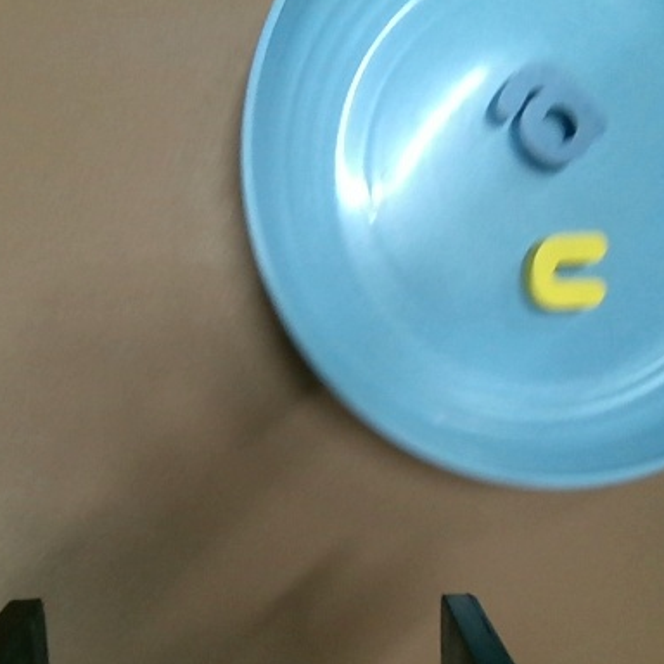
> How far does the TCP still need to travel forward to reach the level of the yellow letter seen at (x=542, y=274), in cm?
about 5.7 centimeters
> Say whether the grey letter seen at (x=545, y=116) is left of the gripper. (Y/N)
N
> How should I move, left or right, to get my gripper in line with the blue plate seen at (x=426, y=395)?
right
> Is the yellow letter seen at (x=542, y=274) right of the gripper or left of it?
right
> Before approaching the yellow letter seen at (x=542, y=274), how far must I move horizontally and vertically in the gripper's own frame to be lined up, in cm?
9.2 centimeters to the right, then 8.2 centimeters up
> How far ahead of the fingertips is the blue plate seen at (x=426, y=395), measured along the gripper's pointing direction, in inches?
about 2.2 inches
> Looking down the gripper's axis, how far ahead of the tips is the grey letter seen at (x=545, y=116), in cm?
about 6.0 centimeters
